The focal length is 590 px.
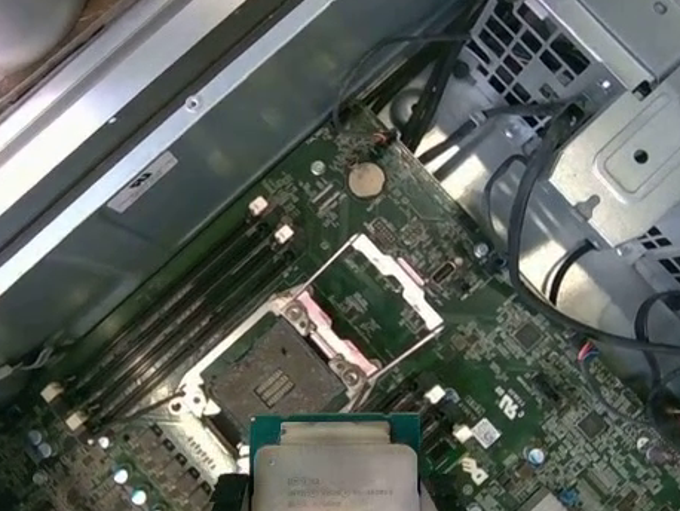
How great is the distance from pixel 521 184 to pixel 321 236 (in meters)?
0.11

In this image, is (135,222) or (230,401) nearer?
(135,222)

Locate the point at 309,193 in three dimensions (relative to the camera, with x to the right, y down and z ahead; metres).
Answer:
(-0.017, -0.034, 0.329)

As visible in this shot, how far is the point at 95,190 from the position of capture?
176 mm

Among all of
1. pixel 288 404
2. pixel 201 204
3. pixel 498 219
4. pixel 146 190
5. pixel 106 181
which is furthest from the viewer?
pixel 498 219

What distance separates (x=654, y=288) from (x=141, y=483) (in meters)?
0.31

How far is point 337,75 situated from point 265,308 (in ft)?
0.42

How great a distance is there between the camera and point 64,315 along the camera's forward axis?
28.0cm

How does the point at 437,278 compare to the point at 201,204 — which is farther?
the point at 437,278

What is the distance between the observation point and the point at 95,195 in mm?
176

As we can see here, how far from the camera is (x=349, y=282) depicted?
325mm

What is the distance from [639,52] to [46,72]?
0.32 m

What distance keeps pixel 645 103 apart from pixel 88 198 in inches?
8.89

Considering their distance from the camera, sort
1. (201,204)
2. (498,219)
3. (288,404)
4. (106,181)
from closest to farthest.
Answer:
1. (106,181)
2. (201,204)
3. (288,404)
4. (498,219)

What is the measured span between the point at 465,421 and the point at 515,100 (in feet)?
0.59

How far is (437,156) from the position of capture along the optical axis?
1.148 feet

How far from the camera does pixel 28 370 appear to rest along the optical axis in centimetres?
29.5

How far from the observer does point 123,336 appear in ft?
1.03

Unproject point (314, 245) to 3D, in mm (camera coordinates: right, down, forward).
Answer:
(-15, -5, 327)

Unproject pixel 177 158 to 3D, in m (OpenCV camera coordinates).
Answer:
(-0.062, -0.037, 0.222)

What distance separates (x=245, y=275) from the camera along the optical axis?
32.0 centimetres

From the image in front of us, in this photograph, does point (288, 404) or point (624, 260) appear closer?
point (288, 404)

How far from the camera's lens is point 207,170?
257mm
